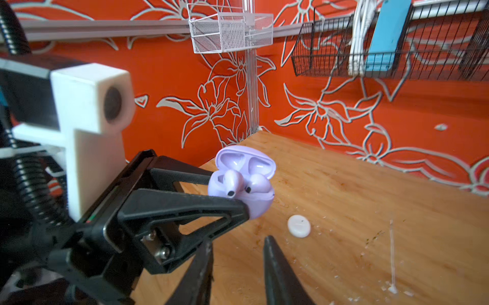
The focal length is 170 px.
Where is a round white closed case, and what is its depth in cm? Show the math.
Location: (298, 225)
Opposite edges: (287, 226), (310, 226)
Size in the image = 310 - 287 = 23 px
Actual size ≈ 4.9 cm
Distance from the camera = focal length * actual size / size in the image = 170 * 4.9 / 23 = 36.2 cm
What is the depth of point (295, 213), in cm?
43.3
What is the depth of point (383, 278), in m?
0.301
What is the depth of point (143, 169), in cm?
13.7
